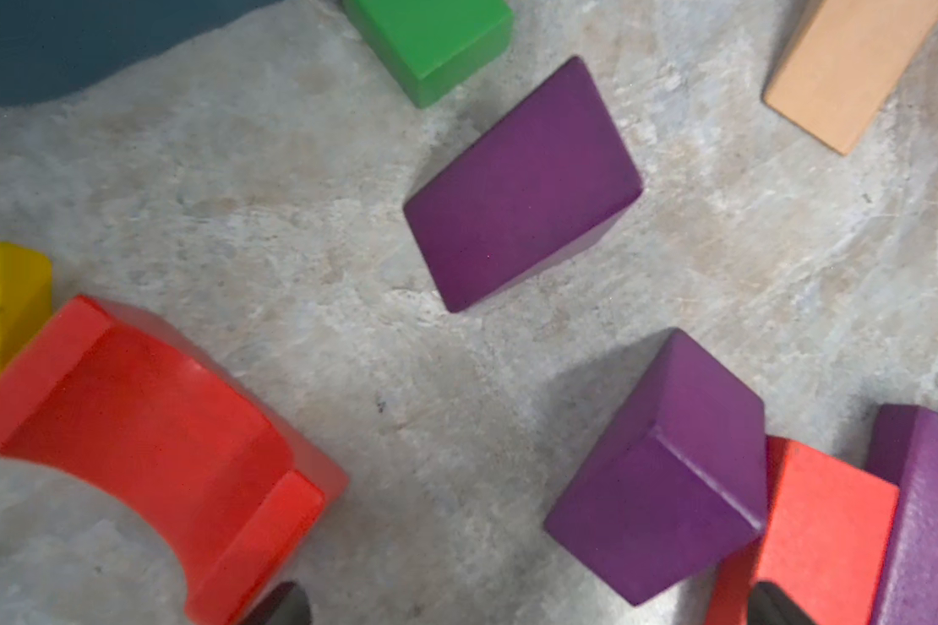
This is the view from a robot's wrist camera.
Prompt: Horizontally in the photo, is the path from the purple cube located at [662, 468] to the green block located at [426, 10] to the right or to the left?
Response: left

Prompt: Is the red bar located at [820, 540] situated farther than 20 cm from the tips of the gripper's fingers, straight-line?
Response: No

Prompt: Is a rightward move of the red arch located at [152, 458] required to bring it in line with the stationary gripper?
Response: Yes

